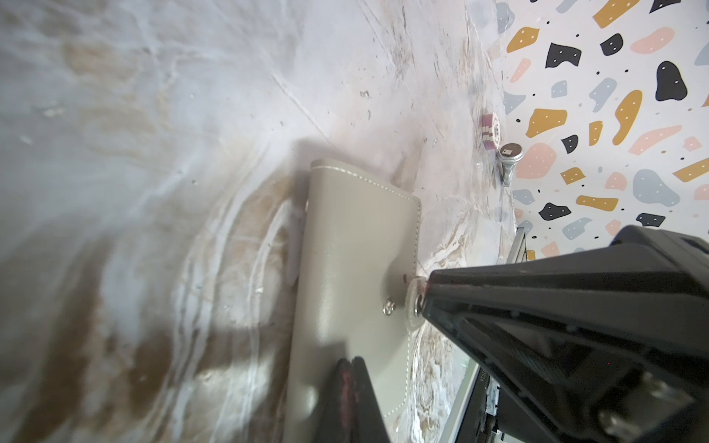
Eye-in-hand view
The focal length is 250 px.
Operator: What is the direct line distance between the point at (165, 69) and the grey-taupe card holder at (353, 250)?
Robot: ~7.7 cm.
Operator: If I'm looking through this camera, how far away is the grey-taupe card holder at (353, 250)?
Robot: ~9.9 cm.
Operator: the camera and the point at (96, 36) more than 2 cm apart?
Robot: Yep.
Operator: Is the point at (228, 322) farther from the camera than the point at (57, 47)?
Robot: Yep.
